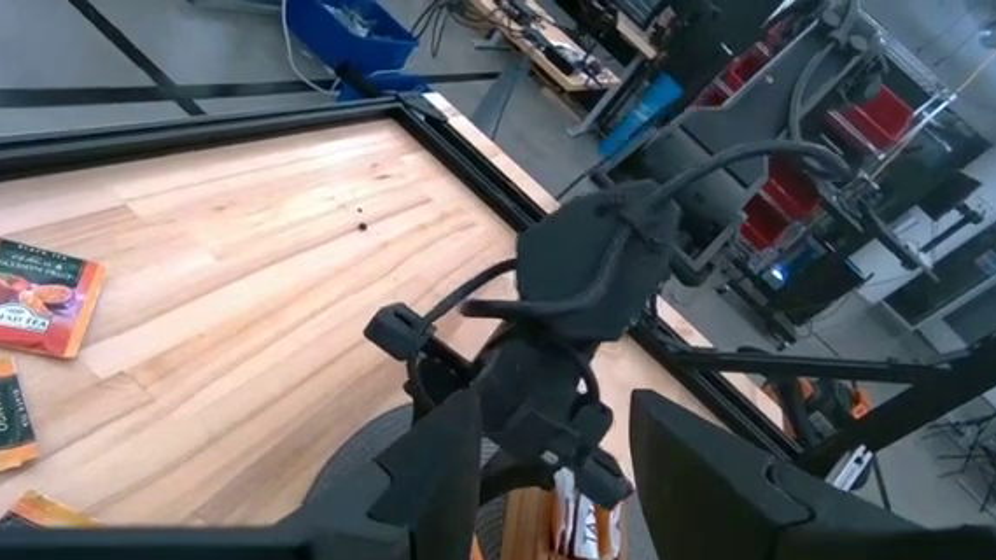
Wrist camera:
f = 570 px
> I need to center on the orange tea sachet located at (21, 289). Shift left or right?
left
> From the tips of the fingers, how far forward along the approach axis is the orange tea sachet located at (21, 289)?
21.1 cm
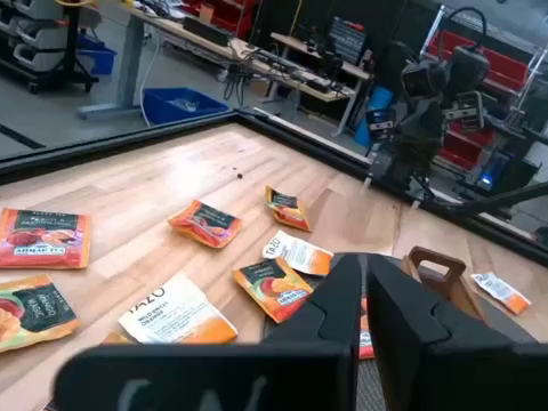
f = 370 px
> I need to center on the orange sachet located at (42, 240). Shift left or right?
left
> From the tips of the fingers, how far forward along the approach axis is the orange sachet located at (42, 240)?
18.0 cm
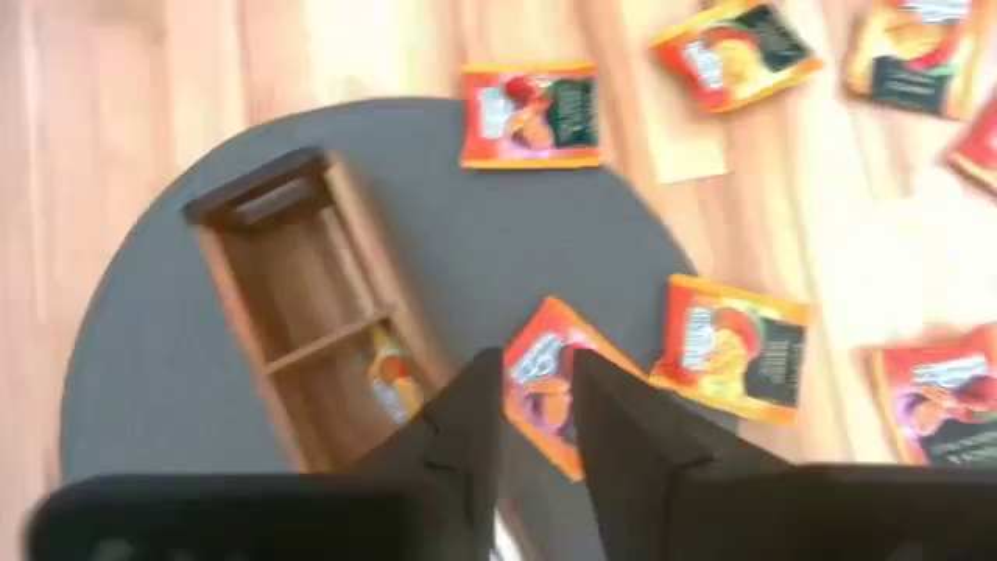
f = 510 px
> I need to center on the brown wooden divided tray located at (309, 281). Shift left or right?
left
> From the tips of the fingers, how far forward along the approach axis is the brown wooden divided tray?
16.6 cm
